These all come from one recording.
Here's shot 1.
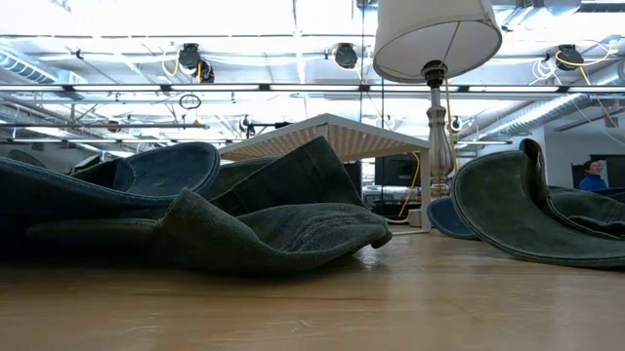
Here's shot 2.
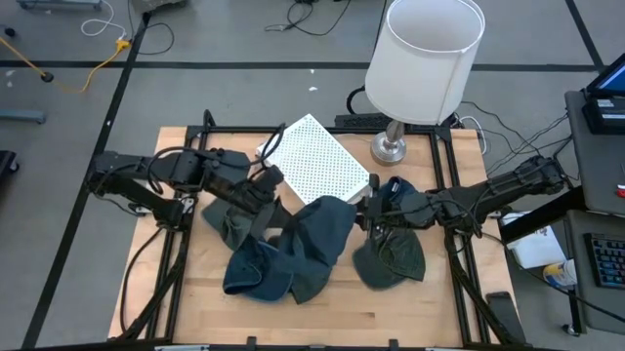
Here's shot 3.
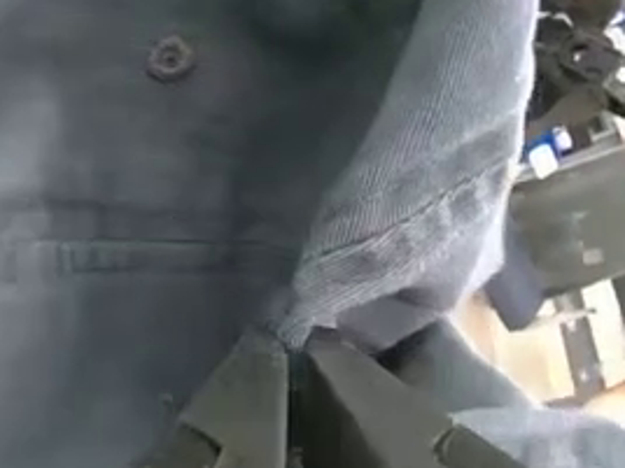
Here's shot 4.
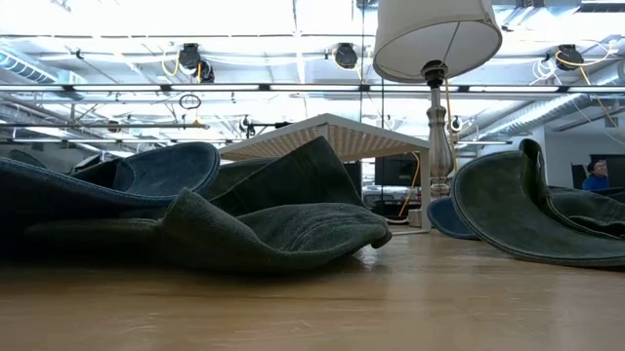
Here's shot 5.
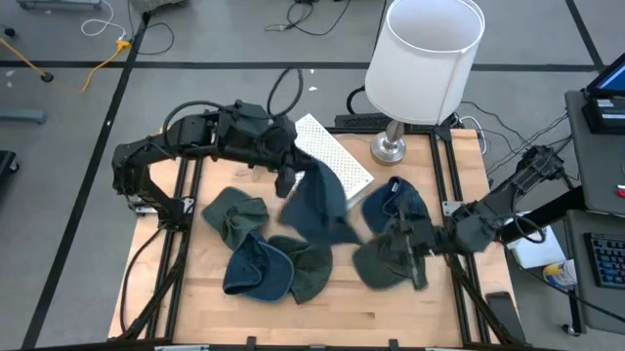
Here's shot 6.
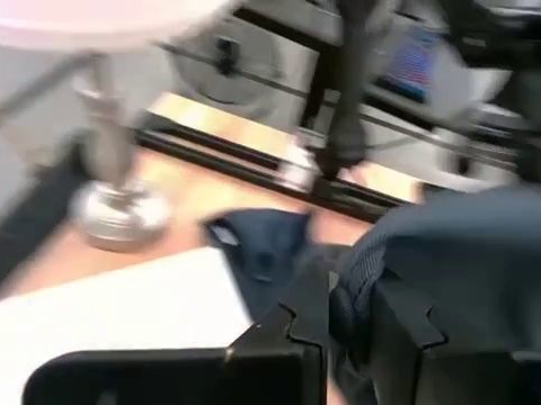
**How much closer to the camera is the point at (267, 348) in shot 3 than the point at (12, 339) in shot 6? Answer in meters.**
0.25

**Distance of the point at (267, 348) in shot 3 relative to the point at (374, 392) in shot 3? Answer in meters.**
0.02

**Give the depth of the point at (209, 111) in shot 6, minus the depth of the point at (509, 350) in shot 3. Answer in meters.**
-2.90

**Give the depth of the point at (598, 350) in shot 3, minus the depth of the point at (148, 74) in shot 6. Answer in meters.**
1.31

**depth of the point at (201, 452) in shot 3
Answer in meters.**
0.07

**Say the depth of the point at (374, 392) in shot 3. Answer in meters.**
0.08

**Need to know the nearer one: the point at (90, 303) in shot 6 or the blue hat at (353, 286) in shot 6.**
blue hat at (353, 286) in shot 6

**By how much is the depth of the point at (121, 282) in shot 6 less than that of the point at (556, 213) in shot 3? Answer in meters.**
2.71

